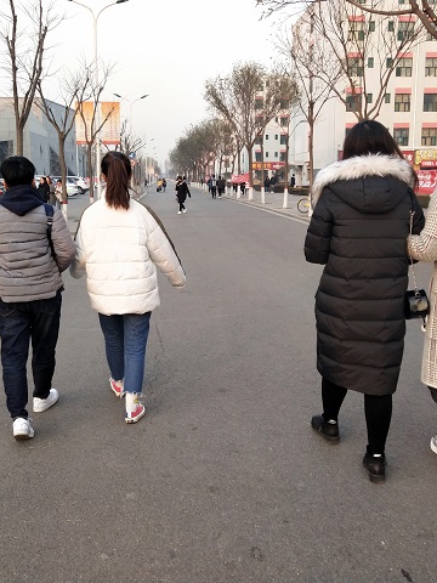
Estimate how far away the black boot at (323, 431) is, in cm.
382.3
